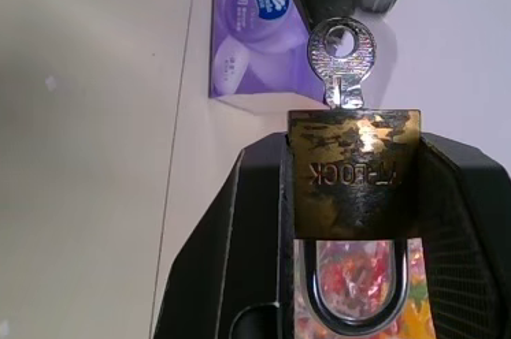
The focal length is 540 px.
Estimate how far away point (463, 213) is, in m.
0.069
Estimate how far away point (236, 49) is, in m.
0.369
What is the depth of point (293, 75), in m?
0.354
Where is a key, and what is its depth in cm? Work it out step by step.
Pixel: (354, 151)
Endpoints: (354, 21), (354, 335)
Apparent span = 335 - 21 = 314 px
True span ≈ 5.8 cm
Distance from the camera = focal length · true span / apparent span = 540 · 5.8 / 314 = 10.0 cm
